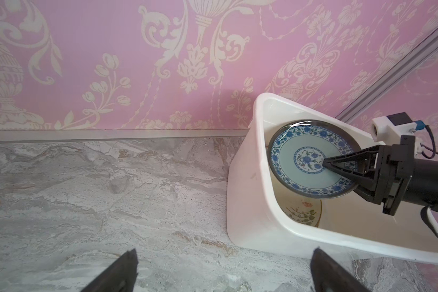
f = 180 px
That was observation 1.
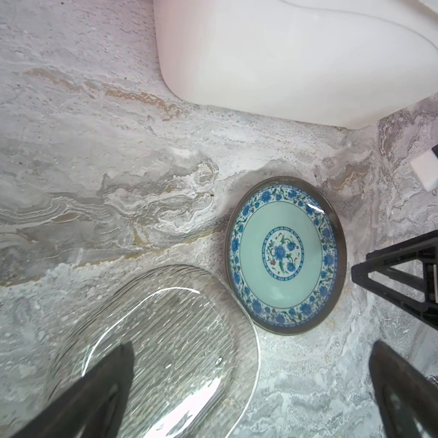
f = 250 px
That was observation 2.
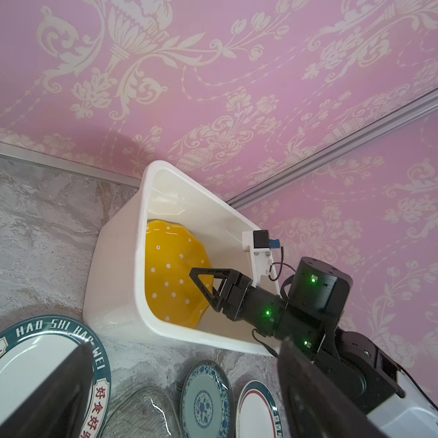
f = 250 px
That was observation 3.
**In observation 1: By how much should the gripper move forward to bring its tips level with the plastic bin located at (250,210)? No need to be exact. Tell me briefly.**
The plastic bin located at (250,210): 133 millimeters.

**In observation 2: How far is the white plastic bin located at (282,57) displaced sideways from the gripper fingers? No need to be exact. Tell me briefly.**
Roughly 23 millimeters to the right.

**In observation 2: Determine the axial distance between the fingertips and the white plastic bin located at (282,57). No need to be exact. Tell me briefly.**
Roughly 148 millimeters.

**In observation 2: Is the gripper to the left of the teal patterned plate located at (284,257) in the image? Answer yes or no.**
yes

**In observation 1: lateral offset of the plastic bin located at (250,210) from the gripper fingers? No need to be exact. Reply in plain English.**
For the plastic bin located at (250,210): 37 millimeters to the right.

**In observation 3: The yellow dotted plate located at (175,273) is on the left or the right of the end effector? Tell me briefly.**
Left for the yellow dotted plate located at (175,273).

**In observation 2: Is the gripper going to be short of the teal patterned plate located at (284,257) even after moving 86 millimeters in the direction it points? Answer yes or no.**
yes

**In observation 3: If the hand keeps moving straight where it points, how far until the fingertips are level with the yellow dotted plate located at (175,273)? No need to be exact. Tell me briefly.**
Looks like 312 millimeters.

